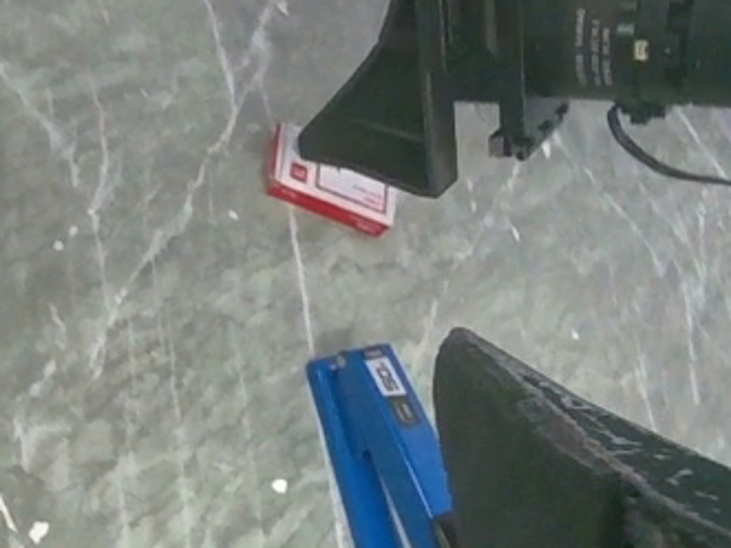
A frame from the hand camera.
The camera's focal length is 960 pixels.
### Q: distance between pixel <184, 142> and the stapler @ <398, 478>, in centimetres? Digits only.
18.9

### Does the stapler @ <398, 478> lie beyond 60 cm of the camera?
no

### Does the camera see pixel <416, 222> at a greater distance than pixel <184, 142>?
yes

